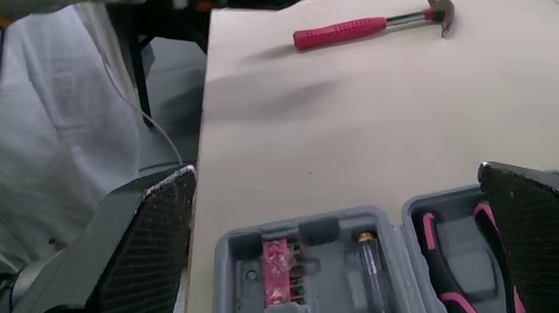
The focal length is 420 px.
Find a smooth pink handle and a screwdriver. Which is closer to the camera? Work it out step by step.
Smooth pink handle: at (355, 29), depth ≈ 46.0 cm
Screwdriver: at (373, 271), depth ≈ 26.3 cm
Compare the depths: 26.3 < 46.0
Answer: screwdriver
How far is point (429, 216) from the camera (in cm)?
27.8
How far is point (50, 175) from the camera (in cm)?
79.6
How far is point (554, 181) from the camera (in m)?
0.076
